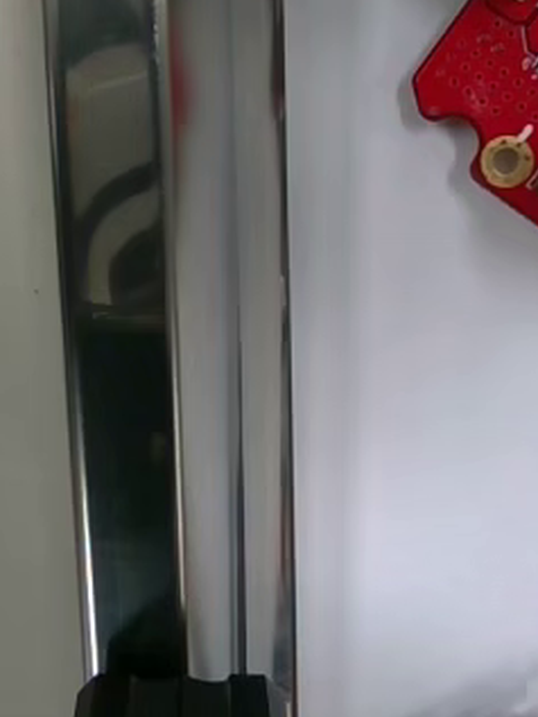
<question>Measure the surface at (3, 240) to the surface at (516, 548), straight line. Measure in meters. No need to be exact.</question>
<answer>0.08 meters</answer>
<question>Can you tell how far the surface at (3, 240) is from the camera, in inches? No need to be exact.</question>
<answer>4 inches</answer>
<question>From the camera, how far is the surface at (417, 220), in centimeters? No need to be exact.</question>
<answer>11 centimeters</answer>
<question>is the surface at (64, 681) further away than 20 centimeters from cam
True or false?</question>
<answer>false</answer>
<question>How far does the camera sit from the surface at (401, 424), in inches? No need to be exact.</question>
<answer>5 inches</answer>
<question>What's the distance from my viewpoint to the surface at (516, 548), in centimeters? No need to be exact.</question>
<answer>13 centimeters</answer>
